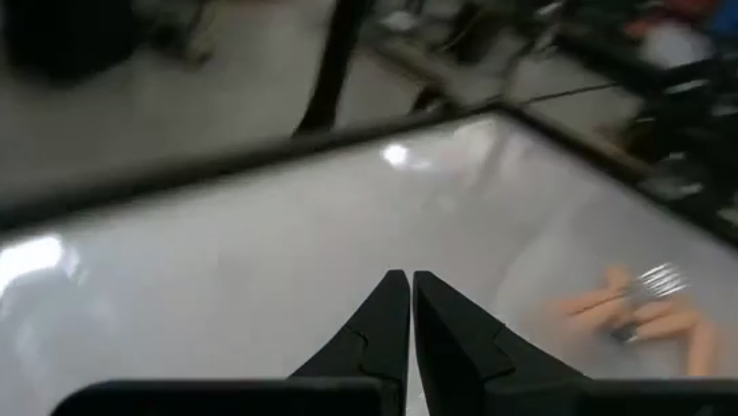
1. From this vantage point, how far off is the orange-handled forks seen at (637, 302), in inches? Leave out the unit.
16.3
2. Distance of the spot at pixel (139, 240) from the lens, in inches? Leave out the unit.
12.5
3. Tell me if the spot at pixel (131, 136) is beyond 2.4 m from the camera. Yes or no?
no
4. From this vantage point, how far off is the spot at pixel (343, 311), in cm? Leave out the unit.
31.5
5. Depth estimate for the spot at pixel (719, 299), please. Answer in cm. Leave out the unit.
48.2
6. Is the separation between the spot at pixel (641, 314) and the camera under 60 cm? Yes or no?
yes
